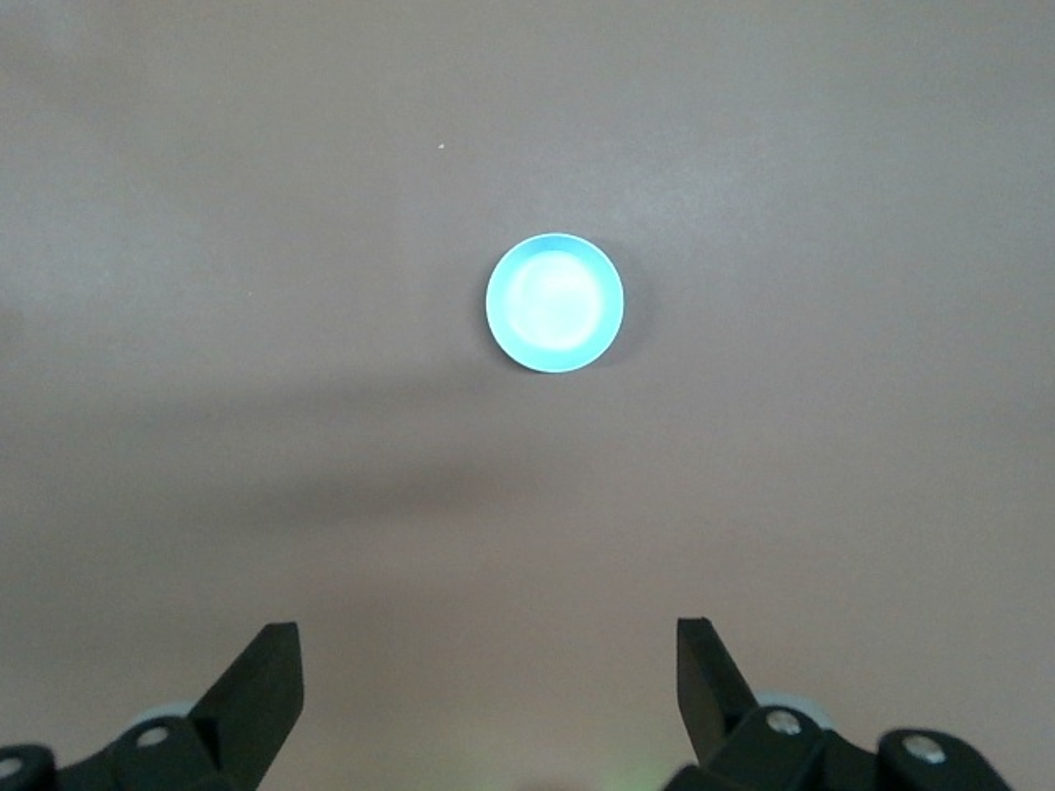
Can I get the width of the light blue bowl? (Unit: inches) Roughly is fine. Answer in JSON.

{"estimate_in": 5}

